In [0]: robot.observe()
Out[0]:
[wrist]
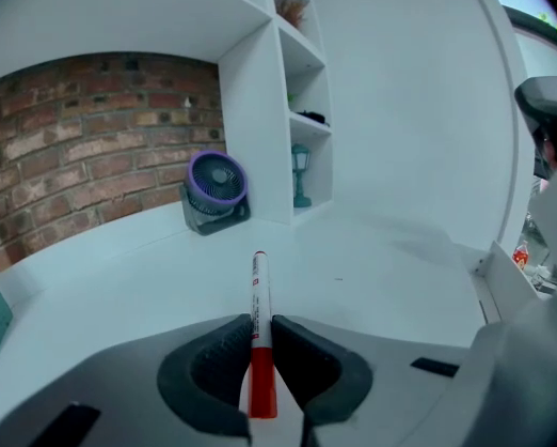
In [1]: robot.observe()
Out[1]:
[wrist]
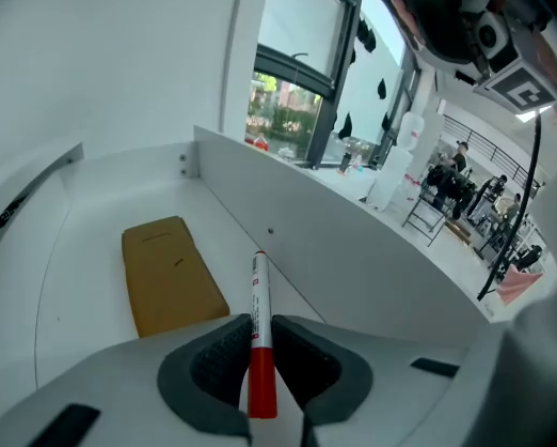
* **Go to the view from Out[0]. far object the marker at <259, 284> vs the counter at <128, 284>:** the counter
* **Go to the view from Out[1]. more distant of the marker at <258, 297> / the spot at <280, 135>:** the spot at <280, 135>
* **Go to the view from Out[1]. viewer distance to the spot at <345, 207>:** 10.2 centimeters
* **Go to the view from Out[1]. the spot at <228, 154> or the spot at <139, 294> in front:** the spot at <139, 294>
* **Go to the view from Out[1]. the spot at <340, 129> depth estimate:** 158.1 centimeters
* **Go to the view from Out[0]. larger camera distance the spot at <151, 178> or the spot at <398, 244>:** the spot at <151, 178>
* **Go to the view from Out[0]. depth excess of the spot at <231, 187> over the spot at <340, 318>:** 22.8 centimeters
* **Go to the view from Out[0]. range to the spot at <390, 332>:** 12.5 centimeters
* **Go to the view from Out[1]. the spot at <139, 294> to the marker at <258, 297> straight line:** 9.4 centimeters
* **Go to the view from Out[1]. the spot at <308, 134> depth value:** 133.8 centimeters
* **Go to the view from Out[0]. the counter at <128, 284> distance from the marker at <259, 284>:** 23.4 centimeters
